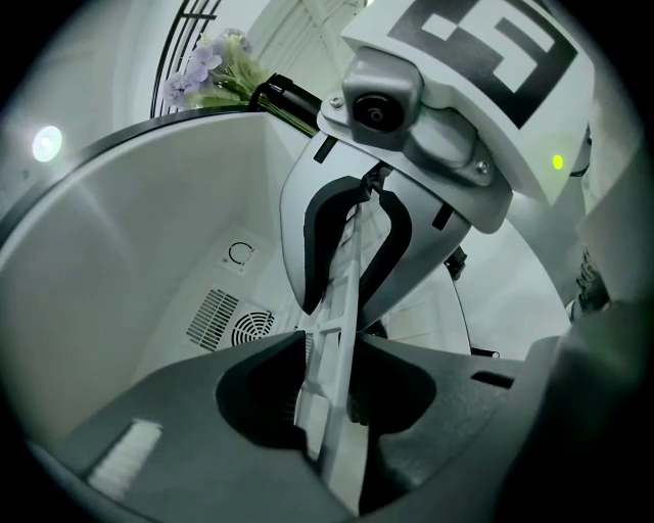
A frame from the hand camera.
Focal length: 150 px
<question>Quick one: depth of the fan vent at (251, 328)? Answer in a sentence.</question>
<answer>The camera sees the fan vent at (251, 328) at a depth of 211 mm.</answer>
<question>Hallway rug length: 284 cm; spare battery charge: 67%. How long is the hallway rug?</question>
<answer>The hallway rug is 284 cm long.</answer>
<question>How far does the camera sit from the surface at (401, 266)? Answer in a sentence.</question>
<answer>The surface at (401, 266) lies at roughly 92 mm from the camera.</answer>
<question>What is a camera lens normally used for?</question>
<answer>It is used to focus light so that a camera can capture images.</answer>
<question>Tell me: the surface at (226, 339) or the surface at (312, 250), which is nearer the camera? Answer in a sentence.</question>
<answer>Comparing how far the surface at (226, 339) and the surface at (312, 250) are from the camera, the nearer is the surface at (312, 250).</answer>
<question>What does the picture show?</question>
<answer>A fisheye view shows gripper jaws around a white slatted piece, with another camera-equipped gripper facing them, a pale bin-like container with vents behind, and purple flowers near the top.</answer>
<question>Find the distance between the surface at (280, 266) and the camera. Answer in a sentence.</question>
<answer>The surface at (280, 266) appears at a camera distance of 295 mm.</answer>
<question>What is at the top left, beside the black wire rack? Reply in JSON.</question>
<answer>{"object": "purple flowers"}</answer>
